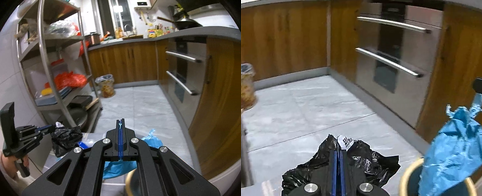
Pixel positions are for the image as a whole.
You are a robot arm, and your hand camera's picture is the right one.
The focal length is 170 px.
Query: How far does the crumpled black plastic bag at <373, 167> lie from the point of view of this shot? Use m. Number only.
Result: 0.133
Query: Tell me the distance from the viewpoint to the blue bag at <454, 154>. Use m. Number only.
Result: 0.204
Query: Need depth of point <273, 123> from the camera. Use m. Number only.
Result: 0.930
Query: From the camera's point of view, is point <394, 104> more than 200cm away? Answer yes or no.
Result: no
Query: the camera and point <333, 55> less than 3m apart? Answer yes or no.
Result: yes
